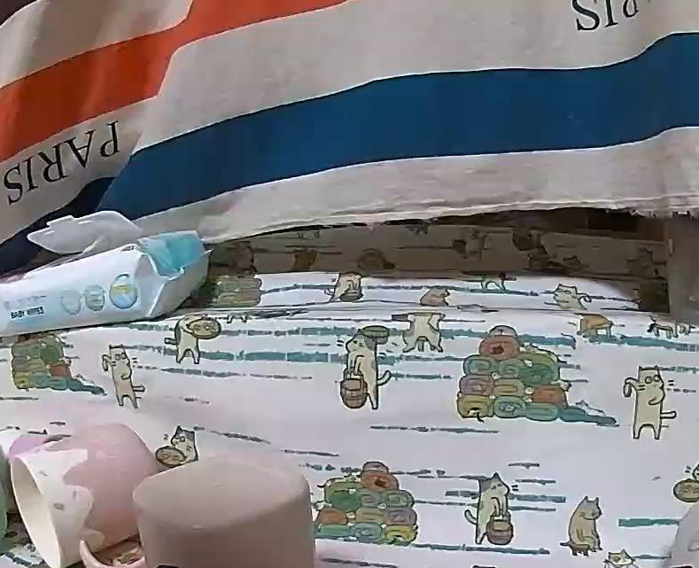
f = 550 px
Order point 375,392 and point 193,528 by distance to the camera: which is closest?
Point 193,528.

Length of the straight line joining point 143,455 and point 556,21? Write numbers in words.
Seventeen inches.

Point 415,368 to point 633,144, how far? Write numbers in words.
Nine inches.

What distance separates point 193,528 from point 693,162? Write numbers in words.
Thirteen inches.

Estimate depth: point 693,162. Write numbers in words.
Eleven inches.

Compute the depth of point 556,21 in camera coordinates. Write numbers in words.
Fourteen inches.

Could you estimate how far point 633,144 is from the camera? Write numbers in words.
Thirteen inches.

